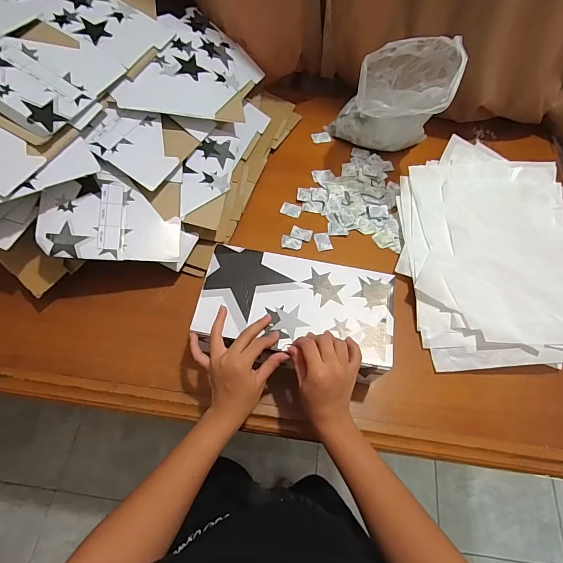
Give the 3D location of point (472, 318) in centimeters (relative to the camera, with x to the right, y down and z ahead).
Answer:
(31.1, 6.0, 58.1)

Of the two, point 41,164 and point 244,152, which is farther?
point 244,152

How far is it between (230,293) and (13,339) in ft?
1.195

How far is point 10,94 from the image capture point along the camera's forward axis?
0.488 meters

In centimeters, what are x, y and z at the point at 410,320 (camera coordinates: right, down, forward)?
(22.2, 6.7, 61.4)

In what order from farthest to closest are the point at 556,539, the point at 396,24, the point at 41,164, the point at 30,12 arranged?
1. the point at 556,539
2. the point at 396,24
3. the point at 30,12
4. the point at 41,164

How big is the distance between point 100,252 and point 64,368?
0.641 feet

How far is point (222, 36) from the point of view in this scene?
748 mm

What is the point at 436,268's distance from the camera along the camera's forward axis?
2.100ft

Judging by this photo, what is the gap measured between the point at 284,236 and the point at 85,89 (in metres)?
0.393

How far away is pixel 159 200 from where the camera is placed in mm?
599

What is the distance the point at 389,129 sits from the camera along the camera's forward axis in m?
0.734

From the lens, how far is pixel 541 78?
2.344 feet

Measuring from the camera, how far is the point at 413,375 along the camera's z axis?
22.79 inches

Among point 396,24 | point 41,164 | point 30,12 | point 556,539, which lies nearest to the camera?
point 41,164

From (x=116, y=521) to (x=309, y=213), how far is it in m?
0.565

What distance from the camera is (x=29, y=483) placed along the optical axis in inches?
48.39

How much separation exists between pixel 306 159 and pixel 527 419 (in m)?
0.625

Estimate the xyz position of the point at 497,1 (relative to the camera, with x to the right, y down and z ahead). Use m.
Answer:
(0.355, -0.460, 0.585)

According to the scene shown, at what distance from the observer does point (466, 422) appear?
550 millimetres

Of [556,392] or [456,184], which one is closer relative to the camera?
[556,392]

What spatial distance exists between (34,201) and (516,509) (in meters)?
1.581

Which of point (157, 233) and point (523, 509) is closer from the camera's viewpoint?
point (157, 233)
